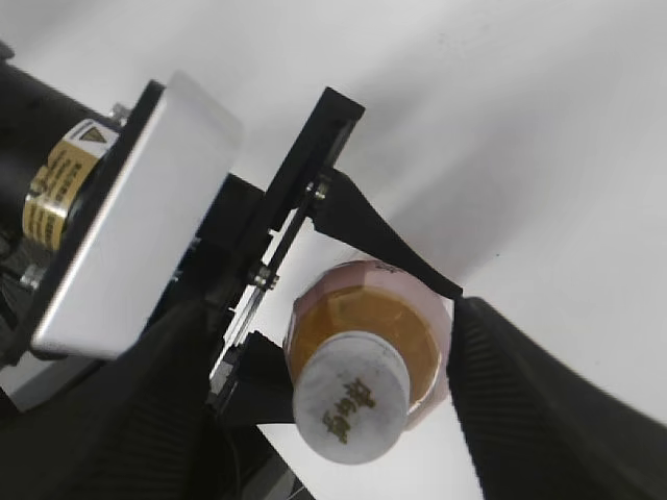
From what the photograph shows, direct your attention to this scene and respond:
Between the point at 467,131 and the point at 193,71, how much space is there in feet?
0.622

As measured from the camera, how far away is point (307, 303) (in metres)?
0.181

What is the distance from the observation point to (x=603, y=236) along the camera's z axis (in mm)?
327

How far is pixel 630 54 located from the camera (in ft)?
1.049

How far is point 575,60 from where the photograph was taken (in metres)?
0.324

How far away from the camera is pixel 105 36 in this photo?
0.358m

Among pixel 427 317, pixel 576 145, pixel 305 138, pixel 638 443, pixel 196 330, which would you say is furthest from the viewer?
pixel 576 145

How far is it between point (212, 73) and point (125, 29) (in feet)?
0.226

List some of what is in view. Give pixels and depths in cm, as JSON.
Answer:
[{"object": "cap", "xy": [349, 407], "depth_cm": 12.8}]

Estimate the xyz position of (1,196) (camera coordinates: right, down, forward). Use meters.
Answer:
(-0.100, -0.010, 0.155)

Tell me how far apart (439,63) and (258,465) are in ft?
0.990

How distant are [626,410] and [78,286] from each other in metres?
0.110

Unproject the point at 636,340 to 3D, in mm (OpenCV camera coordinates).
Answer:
(191, 69, 328)

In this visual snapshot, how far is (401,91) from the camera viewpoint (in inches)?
13.26

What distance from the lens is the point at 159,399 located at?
9.0 cm

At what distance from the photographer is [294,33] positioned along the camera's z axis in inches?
13.51

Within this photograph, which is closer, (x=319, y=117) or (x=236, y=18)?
(x=319, y=117)

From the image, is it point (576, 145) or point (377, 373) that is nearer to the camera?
point (377, 373)
